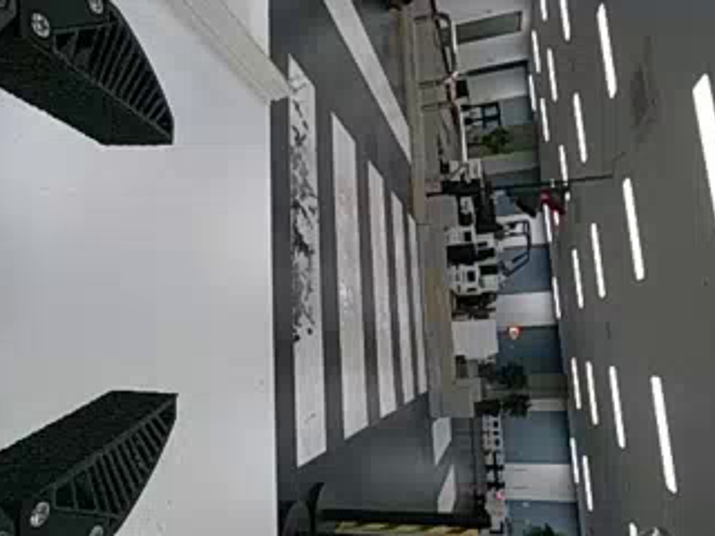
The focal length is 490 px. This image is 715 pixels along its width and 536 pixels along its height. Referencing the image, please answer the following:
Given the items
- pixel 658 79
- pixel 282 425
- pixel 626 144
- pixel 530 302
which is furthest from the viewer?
pixel 530 302

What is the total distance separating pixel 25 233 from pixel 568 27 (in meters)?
10.249

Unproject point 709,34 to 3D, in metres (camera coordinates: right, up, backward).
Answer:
(2.643, 1.757, -3.640)

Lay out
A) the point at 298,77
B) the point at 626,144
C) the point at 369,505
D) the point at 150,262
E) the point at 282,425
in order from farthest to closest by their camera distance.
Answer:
the point at 626,144, the point at 369,505, the point at 298,77, the point at 282,425, the point at 150,262

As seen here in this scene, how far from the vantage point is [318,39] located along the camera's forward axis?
332.2 centimetres

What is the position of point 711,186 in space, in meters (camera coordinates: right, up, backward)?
(2.708, 0.625, -3.712)

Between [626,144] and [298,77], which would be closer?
[298,77]

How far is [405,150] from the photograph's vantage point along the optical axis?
638.5 centimetres

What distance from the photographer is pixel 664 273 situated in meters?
5.082

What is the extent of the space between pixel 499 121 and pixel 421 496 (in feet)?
42.348

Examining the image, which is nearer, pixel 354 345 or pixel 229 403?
pixel 229 403

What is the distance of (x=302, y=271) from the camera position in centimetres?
268.9

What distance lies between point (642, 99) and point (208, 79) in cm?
597.6

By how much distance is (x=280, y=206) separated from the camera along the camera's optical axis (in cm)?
246.8

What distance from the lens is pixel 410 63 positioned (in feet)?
22.501

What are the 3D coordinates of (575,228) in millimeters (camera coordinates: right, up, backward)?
(4483, 806, -10020)

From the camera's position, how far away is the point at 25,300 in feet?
1.014

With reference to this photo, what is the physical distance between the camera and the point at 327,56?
3.467 metres

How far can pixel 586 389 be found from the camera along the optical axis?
34.283 feet

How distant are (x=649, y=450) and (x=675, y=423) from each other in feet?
4.235

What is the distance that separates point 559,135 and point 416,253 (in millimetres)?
6291

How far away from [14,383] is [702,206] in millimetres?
4866

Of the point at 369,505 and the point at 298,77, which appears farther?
the point at 369,505
